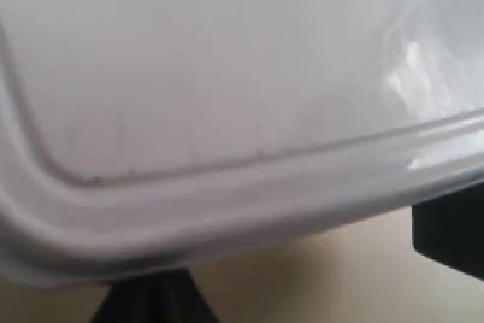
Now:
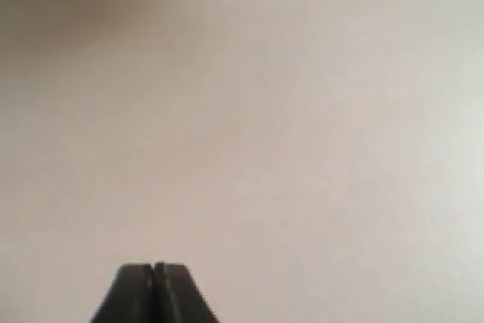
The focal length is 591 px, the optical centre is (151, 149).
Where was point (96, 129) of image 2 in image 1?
out of view
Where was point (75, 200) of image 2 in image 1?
out of view
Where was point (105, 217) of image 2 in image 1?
out of view
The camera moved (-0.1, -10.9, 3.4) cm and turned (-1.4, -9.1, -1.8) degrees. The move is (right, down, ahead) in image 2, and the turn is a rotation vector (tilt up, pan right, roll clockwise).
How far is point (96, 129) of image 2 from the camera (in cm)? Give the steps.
Match in image 1: out of view, so can't triangulate
Depth by eye ≈ 15.7 cm
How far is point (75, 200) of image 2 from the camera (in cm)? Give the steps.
Match in image 1: out of view, so can't triangulate
Depth by eye ≈ 15.2 cm
